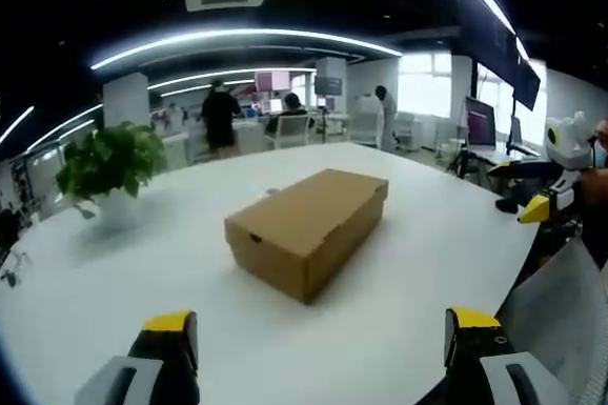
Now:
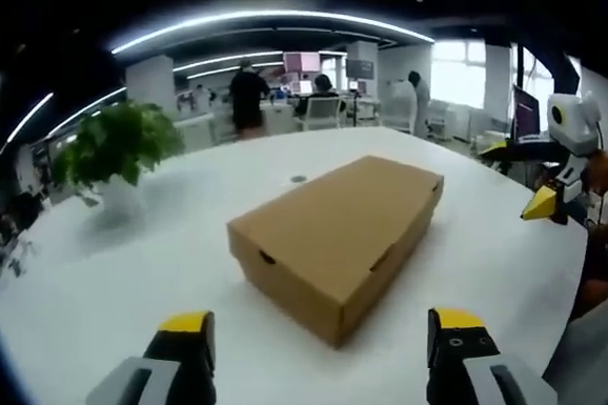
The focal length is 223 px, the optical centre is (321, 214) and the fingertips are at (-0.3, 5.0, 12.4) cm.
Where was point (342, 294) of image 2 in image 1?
[304, 250]
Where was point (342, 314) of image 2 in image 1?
[306, 269]
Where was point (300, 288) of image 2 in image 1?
[277, 255]
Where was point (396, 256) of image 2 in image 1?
[345, 235]
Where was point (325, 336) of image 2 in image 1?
[297, 295]
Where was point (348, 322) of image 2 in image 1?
[312, 279]
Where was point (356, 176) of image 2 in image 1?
[316, 184]
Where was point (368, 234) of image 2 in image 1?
[323, 219]
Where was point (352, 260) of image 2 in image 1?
[310, 235]
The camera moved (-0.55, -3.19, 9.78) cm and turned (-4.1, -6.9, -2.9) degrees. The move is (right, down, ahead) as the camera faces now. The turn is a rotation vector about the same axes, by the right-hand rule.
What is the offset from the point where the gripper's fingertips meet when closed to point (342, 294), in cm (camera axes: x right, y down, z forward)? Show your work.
Same point in image 1: (304, 250)
Lens distortion: small
Without the rotation = (304, 250) rotated by (4.1, 6.9, 2.9) degrees = (330, 233)
Shift in y = 233 - 294 = -61 px
Pixels from centre = 233 - 214 = 19 px
Depth = (focal length * move down - pixels from centre * move ahead) / shift = (223 * (-3.19) - 19 * 9.78) / (-61) = (-711.37 - 185.82) / (-61) = -897.19 / (-61) = 14.7 cm
Right of the camera ~ 1.4 cm
Down from the camera ~ 5.5 cm
Offset = (right, down, depth) - fingertips = (1.4, 5.5, 14.7) - (-0.3, 5.0, 12.4) = (1.7, 0.5, 2.3) cm
Between the fingers? no
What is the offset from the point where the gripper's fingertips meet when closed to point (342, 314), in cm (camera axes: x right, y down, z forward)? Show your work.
Same point in image 1: (306, 269)
Lens distortion: too large to triangulate
Estimated depth ~ 15.1 cm
Right of the camera ~ 1.5 cm
Down from the camera ~ 7.2 cm
Offset = (right, down, depth) - fingertips = (1.5, 7.2, 15.1) - (-0.3, 5.0, 12.4) = (1.8, 2.2, 2.7) cm
Between the fingers? no
